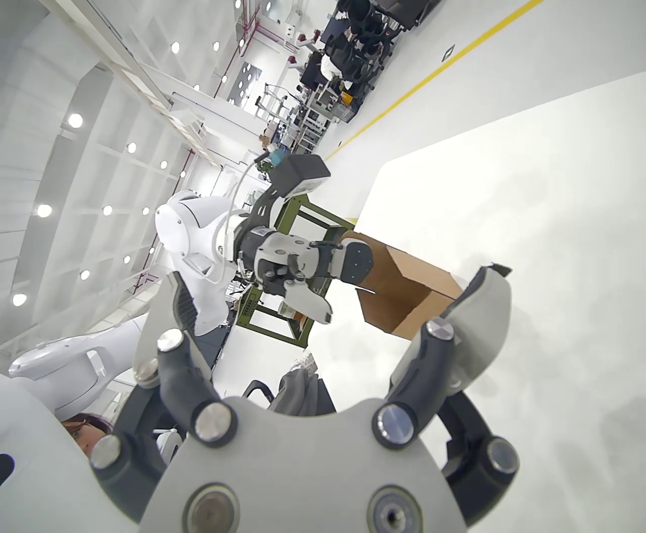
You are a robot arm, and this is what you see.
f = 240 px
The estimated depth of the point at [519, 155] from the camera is 324 mm.
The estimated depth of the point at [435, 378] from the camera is 67 mm.
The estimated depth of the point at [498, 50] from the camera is 1176 mm.
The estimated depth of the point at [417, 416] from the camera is 61 mm.
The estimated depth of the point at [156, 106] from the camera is 4017 mm.
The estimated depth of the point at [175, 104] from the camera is 3998 mm.
